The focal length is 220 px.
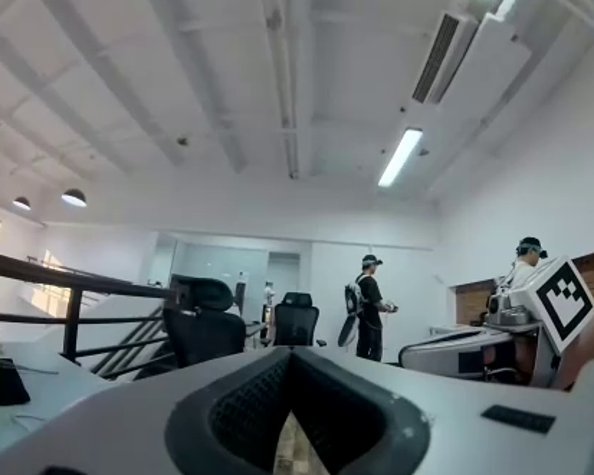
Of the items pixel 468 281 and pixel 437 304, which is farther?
pixel 437 304

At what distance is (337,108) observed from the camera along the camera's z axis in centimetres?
272.0

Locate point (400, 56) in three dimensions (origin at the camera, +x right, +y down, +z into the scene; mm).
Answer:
(1132, -1948, 1830)

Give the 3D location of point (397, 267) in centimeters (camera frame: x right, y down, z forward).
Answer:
(185.4, 53.9, 378.7)

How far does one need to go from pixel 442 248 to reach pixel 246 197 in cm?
398.3

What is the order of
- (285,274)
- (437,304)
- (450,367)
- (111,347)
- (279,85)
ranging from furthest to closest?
(285,274) → (437,304) → (279,85) → (111,347) → (450,367)

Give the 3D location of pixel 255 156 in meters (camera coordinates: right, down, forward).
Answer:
(-0.813, -1.607, 4.076)

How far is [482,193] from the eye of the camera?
9.190ft

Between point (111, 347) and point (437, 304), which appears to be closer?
point (111, 347)

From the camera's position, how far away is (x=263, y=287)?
5.357 meters

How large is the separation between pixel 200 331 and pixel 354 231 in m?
3.458

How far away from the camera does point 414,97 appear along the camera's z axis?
1683 millimetres

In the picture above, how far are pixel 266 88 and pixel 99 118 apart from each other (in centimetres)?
328.6

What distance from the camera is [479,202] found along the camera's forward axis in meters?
2.864

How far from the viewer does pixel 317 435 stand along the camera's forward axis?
76 mm

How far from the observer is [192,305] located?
911mm

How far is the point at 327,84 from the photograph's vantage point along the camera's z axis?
237.0 cm

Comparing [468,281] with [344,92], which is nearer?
[344,92]

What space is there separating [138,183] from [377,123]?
203.76 inches

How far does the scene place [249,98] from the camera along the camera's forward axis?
2751 millimetres

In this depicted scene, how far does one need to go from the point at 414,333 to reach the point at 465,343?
412.9cm

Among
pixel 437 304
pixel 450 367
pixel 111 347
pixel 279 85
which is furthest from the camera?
pixel 437 304

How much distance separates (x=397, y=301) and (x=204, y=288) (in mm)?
3604
